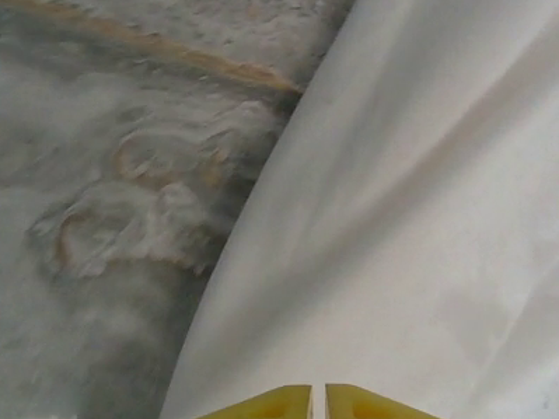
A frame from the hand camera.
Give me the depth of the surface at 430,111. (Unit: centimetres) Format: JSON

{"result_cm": 17.2}

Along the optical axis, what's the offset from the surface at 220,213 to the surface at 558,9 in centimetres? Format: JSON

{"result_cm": 2.5}

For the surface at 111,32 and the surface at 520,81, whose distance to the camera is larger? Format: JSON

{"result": "surface at 520,81"}

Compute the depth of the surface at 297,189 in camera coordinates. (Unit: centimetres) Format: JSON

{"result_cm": 16.0}

